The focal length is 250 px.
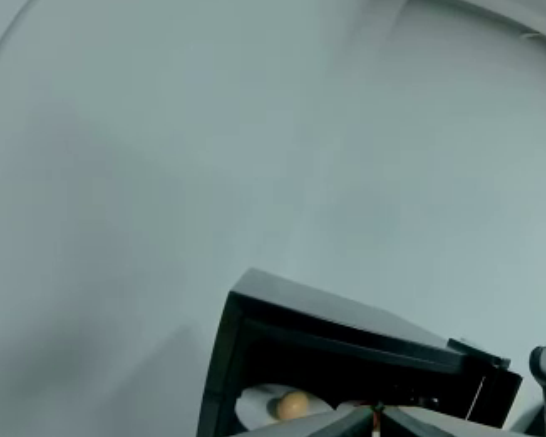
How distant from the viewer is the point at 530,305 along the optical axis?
0.614 meters

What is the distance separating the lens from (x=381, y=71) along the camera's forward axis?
3.591ft

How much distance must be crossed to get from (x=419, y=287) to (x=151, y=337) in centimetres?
88.8

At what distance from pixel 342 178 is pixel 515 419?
1.284 meters

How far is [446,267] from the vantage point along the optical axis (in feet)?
2.600

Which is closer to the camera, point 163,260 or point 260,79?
point 163,260

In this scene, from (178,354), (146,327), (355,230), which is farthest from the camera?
(355,230)

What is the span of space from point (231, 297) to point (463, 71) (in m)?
1.413

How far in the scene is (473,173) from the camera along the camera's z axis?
2.746 feet

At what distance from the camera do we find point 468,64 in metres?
0.964

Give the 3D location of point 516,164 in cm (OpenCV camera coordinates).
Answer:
(99.2, -30.8, 77.2)

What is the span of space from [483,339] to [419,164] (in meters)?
0.774

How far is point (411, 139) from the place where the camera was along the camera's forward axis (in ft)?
3.163

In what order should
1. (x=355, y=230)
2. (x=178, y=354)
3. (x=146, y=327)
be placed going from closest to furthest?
(x=146, y=327) < (x=178, y=354) < (x=355, y=230)

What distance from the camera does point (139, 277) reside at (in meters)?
0.592

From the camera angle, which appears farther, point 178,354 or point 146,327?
point 178,354

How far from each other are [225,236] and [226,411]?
629 mm

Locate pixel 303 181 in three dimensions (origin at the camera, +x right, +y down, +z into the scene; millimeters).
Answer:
(122, -152, 1070)

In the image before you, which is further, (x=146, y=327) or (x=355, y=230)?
(x=355, y=230)

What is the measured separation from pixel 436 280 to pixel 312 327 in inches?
31.52

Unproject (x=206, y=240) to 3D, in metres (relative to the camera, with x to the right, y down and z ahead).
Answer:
(-0.188, 0.058, 0.764)

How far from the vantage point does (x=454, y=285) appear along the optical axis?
763 millimetres

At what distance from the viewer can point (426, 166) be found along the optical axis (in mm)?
915
